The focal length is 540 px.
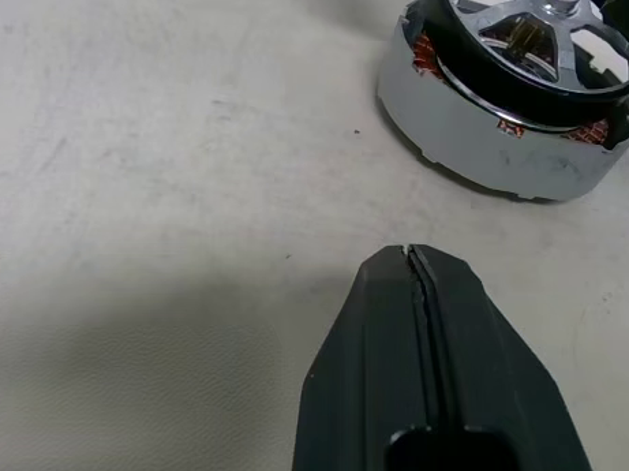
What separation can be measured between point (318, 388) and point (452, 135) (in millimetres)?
116

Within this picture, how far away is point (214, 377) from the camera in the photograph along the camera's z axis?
113 mm

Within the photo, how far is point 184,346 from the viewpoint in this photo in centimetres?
11.6

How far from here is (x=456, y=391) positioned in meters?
0.061

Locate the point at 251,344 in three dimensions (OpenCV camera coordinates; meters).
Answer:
(-0.013, 0.024, 0.120)

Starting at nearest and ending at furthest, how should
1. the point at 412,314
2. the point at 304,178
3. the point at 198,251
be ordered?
the point at 412,314 < the point at 198,251 < the point at 304,178

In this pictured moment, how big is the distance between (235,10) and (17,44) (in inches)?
3.08

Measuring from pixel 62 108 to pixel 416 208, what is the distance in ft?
0.344

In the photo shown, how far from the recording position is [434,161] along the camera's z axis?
17.2 cm

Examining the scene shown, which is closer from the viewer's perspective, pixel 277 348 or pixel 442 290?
pixel 442 290

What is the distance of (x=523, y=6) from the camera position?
0.168 metres

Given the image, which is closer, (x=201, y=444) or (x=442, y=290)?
(x=442, y=290)

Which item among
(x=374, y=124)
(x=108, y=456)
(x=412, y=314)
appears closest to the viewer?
(x=412, y=314)

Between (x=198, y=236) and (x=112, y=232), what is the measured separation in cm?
2.0

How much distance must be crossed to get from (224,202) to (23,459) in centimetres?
7.2

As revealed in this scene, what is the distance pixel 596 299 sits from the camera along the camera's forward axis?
0.152 meters

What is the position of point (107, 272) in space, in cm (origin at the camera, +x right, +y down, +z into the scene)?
(-4.6, 0.8, 12.4)

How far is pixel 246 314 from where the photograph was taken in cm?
12.4

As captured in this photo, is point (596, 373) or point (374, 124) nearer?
point (596, 373)

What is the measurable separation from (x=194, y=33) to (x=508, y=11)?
0.108 meters

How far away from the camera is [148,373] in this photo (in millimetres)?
111

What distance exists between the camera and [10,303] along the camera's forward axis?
0.379 feet

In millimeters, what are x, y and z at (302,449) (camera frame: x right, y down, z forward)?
(-1, 24, 62)
